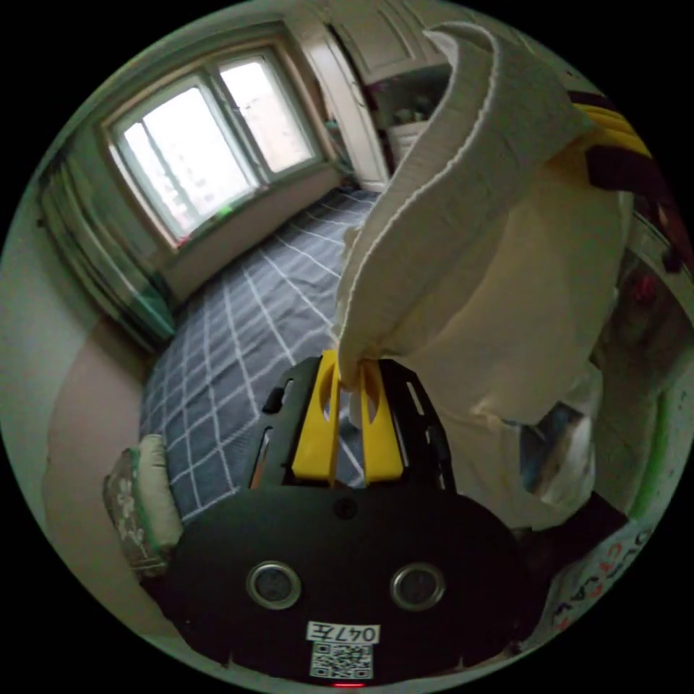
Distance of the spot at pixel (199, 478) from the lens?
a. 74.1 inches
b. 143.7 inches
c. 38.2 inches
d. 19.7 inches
d
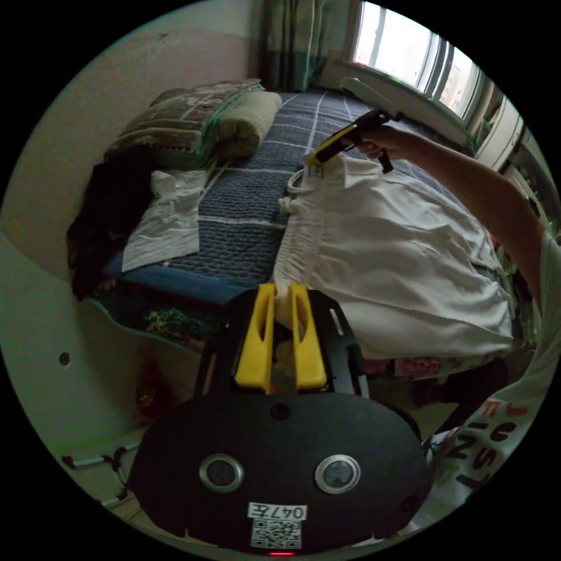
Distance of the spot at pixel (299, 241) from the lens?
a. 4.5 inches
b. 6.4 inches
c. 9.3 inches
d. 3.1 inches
c
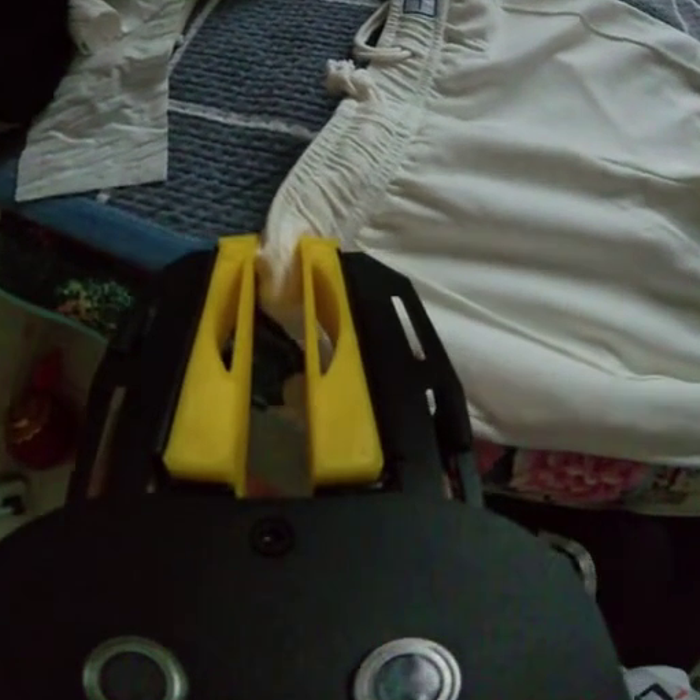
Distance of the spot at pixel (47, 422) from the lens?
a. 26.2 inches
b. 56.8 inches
a
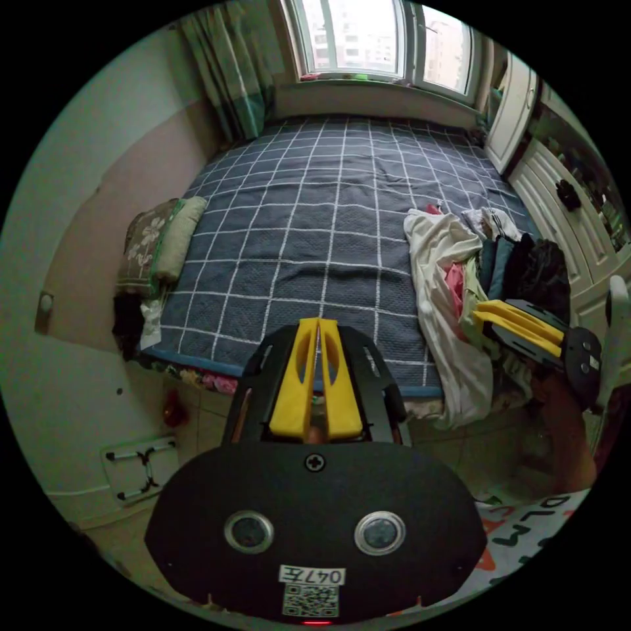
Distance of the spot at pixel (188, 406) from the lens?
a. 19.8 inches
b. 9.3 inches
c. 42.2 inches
c
